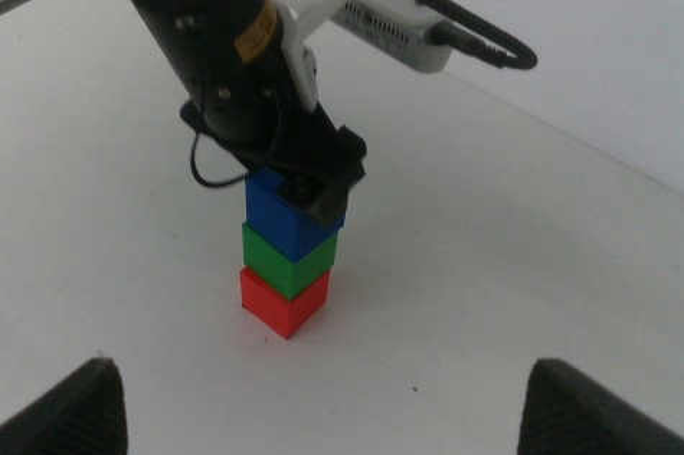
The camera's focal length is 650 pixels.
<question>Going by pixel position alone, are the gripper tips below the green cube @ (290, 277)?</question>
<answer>Yes.</answer>
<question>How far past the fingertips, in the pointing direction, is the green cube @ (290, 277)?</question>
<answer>About 316 mm.</answer>
